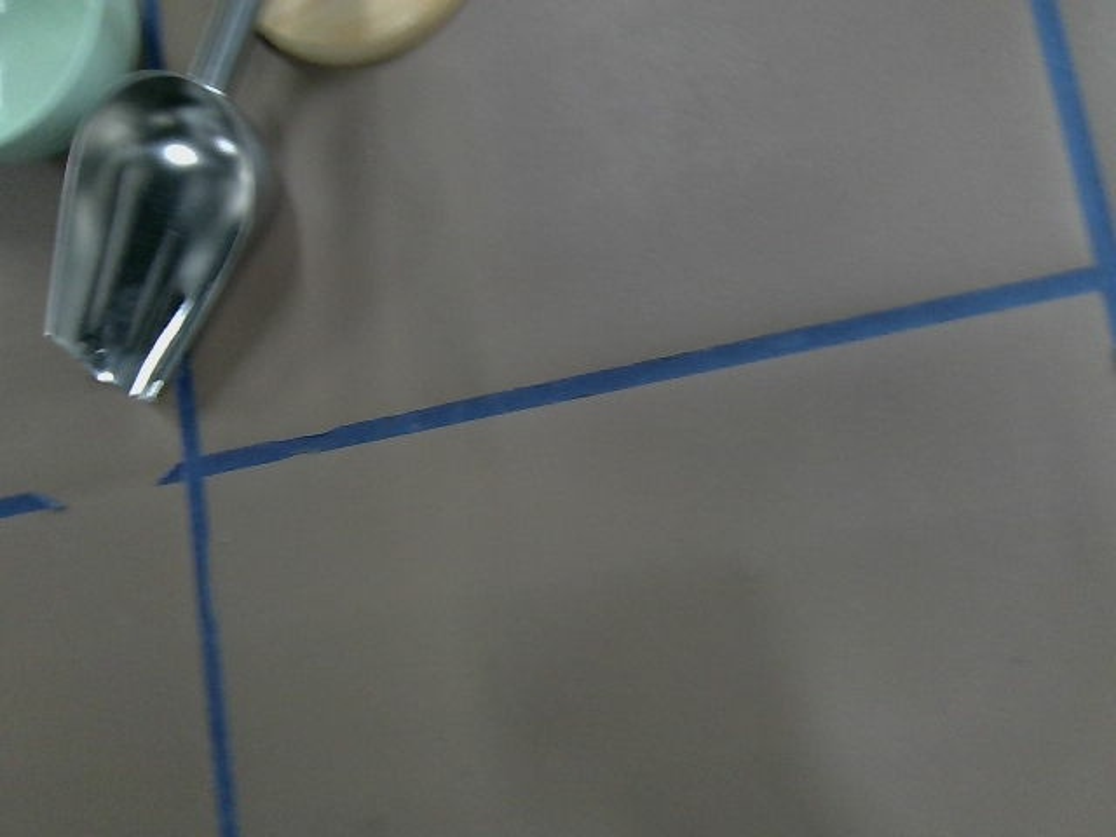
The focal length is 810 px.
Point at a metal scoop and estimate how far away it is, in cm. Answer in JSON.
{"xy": [164, 187], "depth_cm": 35.8}
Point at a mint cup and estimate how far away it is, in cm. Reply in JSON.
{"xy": [67, 51], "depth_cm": 37.3}
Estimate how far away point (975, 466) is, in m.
0.316
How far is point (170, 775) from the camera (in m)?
0.373
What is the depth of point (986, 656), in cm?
31.0
